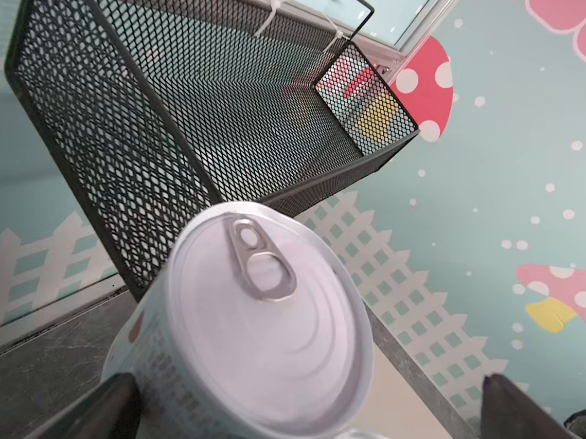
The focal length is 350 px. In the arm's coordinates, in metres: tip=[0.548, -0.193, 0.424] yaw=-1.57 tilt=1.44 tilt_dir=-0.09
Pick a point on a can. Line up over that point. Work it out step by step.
Can: pixel (243, 345)
Going straight down, the gripper lands at: (303, 397)
Offset right in the picture ~ -0.021 m
Offset up in the picture ~ 0.006 m
Picture right, in the arm's axes = (cos(yaw), sin(yaw)) = (cos(-1.57), sin(-1.57)) = (0.001, -1.000)
Picture up, in the arm's axes = (-sin(yaw), cos(yaw)) = (1.000, 0.001)
Move = offset right * picture right + offset up * picture up = -0.021 * (0.001, -1.000) + 0.006 * (1.000, 0.001) = (0.006, 0.021) m
New position = tip + move = (0.548, -0.193) + (0.006, 0.021) = (0.554, -0.172) m
Length of the move = sqrt(0.006**2 + 0.021**2) = 0.022 m
Lined up to begin with (within 0.02 m)? 0.022 >= 0.02, so no
